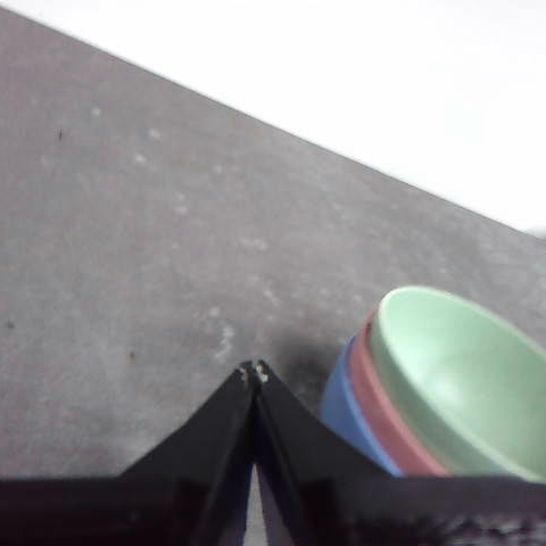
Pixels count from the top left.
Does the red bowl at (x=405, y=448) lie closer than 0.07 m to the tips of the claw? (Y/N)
N

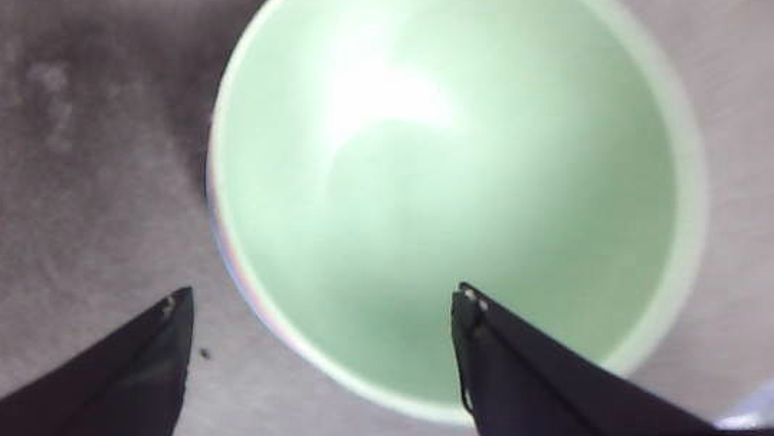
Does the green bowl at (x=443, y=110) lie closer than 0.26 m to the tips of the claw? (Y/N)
Y

